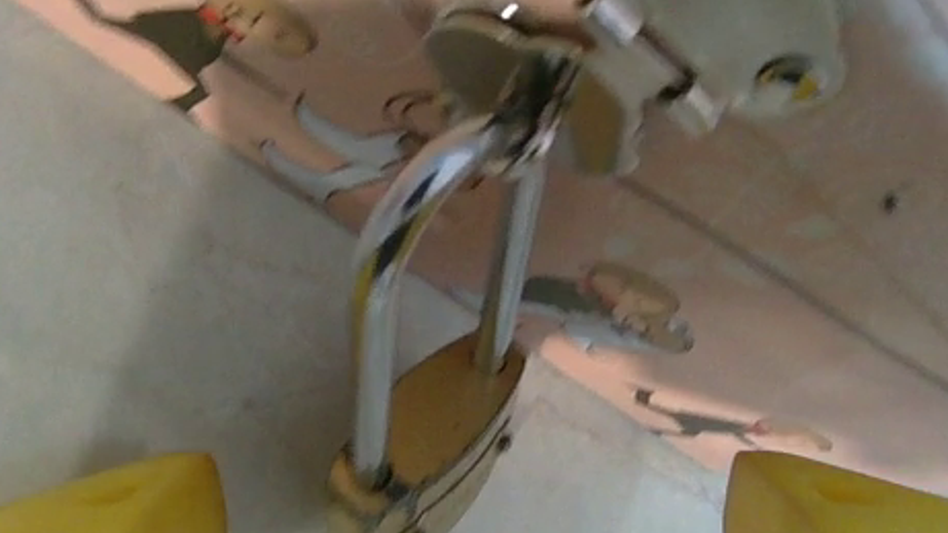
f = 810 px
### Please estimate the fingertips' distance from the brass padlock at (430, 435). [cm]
0.9

